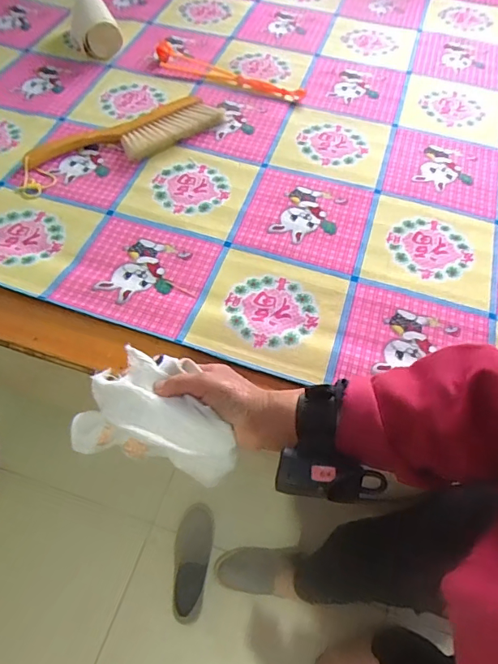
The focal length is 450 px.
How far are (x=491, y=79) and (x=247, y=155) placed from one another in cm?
60.0

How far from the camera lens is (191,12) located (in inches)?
42.96

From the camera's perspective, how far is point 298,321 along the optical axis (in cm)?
70.4

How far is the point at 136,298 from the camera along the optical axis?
0.702 m

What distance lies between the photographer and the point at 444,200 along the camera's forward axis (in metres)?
0.839

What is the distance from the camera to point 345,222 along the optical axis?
81.4 cm

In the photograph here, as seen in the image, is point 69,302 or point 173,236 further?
point 173,236

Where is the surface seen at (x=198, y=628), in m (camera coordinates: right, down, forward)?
(-0.117, 0.685, 1.051)

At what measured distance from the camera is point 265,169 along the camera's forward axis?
0.869 meters

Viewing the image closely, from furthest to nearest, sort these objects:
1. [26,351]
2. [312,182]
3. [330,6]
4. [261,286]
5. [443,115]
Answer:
[330,6]
[443,115]
[312,182]
[261,286]
[26,351]

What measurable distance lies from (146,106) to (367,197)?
19.63 inches

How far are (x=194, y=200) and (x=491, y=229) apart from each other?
0.534 metres

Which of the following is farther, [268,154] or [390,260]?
[268,154]

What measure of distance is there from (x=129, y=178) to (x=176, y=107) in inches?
7.61

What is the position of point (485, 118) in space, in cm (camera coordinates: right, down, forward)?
(49.5, -44.6, 95.2)

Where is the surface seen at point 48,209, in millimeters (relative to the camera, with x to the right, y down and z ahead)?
(-347, -211, 785)

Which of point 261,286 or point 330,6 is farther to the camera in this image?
point 330,6

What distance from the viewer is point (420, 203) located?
83.8cm

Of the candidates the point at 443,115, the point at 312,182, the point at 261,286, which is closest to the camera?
the point at 261,286

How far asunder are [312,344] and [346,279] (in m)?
0.144

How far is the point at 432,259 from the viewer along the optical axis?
0.774 m

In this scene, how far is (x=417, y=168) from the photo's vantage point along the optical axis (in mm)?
888

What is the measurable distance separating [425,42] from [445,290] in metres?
0.701
